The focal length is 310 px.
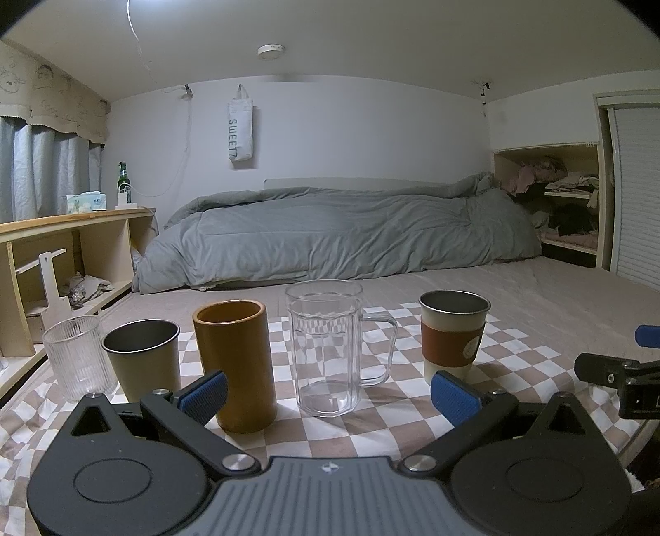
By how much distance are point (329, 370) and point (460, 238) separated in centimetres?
120.6

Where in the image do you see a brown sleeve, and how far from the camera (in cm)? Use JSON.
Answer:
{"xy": [452, 338], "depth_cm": 30.8}

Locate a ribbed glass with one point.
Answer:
(78, 359)

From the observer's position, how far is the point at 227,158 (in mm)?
1334

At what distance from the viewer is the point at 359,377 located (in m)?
0.32

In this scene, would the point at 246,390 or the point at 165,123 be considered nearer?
the point at 246,390

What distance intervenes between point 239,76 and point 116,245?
1015mm

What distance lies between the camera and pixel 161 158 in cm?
125.4

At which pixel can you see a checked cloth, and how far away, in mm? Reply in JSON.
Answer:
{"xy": [355, 437], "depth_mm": 274}

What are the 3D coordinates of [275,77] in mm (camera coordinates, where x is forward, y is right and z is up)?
(1247, -273, 1135)

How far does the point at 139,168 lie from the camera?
1.24 m

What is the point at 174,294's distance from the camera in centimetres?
98.9

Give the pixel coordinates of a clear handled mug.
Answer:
(330, 346)

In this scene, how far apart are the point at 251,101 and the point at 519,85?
55.90 inches

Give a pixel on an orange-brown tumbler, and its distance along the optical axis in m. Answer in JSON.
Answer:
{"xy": [235, 363], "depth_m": 0.259}

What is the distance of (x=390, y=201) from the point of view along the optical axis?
4.596 ft

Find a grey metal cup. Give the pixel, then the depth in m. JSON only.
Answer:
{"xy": [144, 359], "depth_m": 0.233}

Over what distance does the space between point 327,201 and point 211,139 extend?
66.7cm

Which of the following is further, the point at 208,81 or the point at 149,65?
the point at 208,81

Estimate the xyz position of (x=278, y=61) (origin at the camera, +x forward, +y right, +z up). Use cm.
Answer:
(109.2, -23.5, 110.8)

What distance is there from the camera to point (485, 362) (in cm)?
38.6

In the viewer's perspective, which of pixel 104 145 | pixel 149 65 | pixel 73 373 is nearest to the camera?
pixel 73 373

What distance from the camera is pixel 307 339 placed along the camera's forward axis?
0.29m
